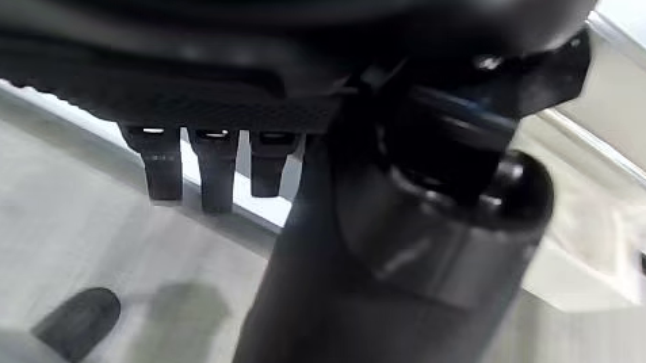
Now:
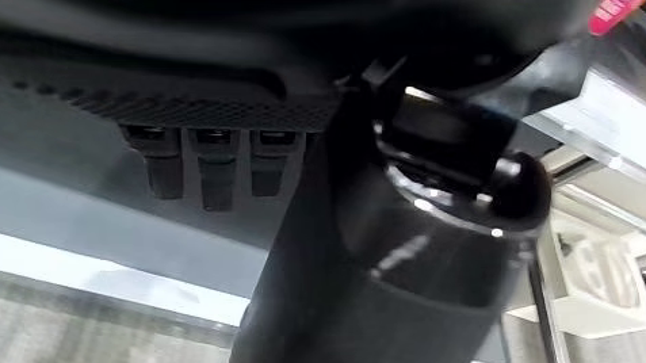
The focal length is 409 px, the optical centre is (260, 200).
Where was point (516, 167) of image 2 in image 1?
on the gripper
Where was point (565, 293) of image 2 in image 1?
hidden
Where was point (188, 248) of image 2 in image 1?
out of view
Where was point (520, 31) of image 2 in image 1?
on the gripper
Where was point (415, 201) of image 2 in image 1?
moved
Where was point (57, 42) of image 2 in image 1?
on the gripper
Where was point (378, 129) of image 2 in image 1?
on the gripper
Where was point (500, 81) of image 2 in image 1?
on the gripper
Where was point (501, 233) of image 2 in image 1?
on the gripper
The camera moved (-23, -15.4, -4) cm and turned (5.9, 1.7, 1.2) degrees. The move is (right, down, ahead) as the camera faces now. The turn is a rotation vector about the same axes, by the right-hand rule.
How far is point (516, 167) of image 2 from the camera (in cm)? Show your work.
Same point in image 1: it moves with the camera, so can't triangulate
Estimated depth ≈ 5.9 cm
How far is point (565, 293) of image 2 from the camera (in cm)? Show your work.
Same point in image 1: hidden, so can't triangulate
Estimated depth ≈ 84.4 cm
